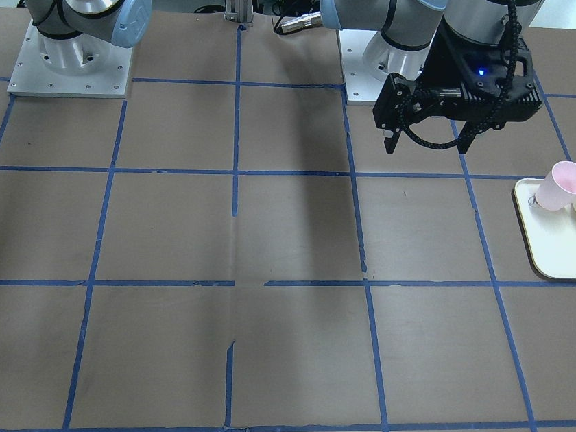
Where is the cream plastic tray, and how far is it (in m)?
(557, 240), 0.922 m
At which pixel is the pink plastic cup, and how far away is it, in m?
(565, 180), 0.942 m
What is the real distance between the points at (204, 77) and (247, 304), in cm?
54.8
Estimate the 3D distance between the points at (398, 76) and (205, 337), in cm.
52.0
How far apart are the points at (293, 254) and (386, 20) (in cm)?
50.9
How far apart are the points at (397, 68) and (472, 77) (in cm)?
68.6
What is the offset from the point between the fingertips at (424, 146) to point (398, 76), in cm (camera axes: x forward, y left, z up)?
-8.5, 5.6, 6.3
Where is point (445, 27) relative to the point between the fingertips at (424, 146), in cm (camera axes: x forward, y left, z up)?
-14.1, 2.5, 9.4
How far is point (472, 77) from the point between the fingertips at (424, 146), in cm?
17.9
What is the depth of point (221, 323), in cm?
81.5
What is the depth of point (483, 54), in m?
0.436
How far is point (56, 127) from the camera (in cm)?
100.1
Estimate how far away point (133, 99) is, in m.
1.050
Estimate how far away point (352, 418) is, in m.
0.748
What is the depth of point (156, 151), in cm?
98.8
